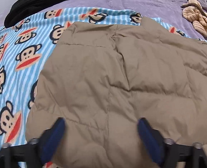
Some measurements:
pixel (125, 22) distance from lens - 10.9 in
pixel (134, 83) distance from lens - 5.2 in
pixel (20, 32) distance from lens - 10.5 in
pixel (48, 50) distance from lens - 9.0 in
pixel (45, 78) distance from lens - 6.2 in
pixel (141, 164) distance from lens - 3.6 in
